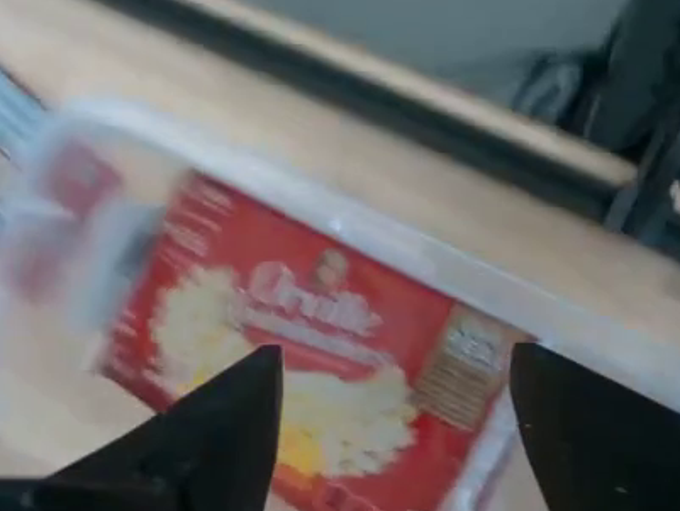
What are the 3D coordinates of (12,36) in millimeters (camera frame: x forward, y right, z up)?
(359, -214, 143)

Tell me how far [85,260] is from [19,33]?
22.6 cm

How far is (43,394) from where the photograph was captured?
0.365 meters

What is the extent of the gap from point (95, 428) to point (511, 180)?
0.302m

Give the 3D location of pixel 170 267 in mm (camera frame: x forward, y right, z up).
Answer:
(217, -67, -5)

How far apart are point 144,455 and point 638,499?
0.060 meters

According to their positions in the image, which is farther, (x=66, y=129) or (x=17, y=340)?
(x=17, y=340)

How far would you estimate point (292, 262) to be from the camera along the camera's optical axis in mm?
203

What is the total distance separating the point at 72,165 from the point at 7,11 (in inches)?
9.59

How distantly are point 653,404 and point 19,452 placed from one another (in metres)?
0.414

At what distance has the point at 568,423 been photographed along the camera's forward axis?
82mm

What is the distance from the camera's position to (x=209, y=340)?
211 millimetres

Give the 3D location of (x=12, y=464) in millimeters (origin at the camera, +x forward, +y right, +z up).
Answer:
(373, -228, -145)

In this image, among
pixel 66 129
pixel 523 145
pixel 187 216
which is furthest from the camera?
pixel 523 145

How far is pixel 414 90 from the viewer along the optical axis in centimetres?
28.9

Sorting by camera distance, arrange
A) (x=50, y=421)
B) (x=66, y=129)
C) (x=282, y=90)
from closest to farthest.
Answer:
1. (x=66, y=129)
2. (x=282, y=90)
3. (x=50, y=421)

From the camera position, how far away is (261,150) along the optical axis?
0.321 m

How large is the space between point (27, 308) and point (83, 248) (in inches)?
7.30

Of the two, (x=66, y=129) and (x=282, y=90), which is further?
(x=282, y=90)

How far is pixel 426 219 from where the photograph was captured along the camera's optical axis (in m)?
0.301

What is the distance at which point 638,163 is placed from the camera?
27.7 centimetres

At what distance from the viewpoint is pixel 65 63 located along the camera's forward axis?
1.150ft

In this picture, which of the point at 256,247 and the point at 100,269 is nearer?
the point at 256,247
